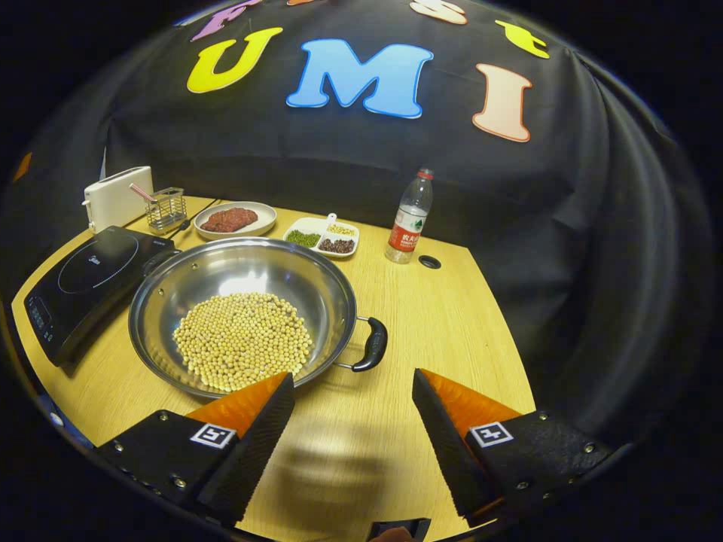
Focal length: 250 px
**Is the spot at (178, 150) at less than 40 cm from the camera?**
No.

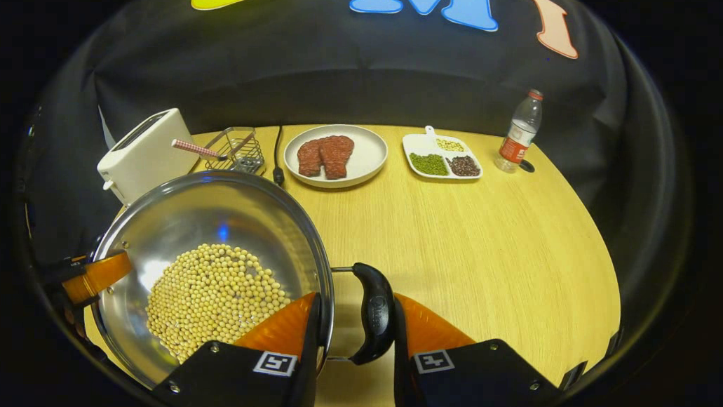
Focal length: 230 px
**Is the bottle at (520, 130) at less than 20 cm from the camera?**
No.

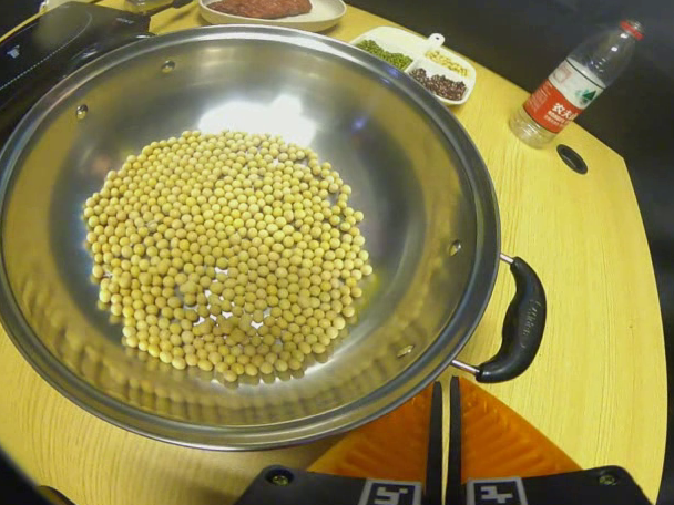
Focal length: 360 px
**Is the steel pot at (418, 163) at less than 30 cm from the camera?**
Yes.

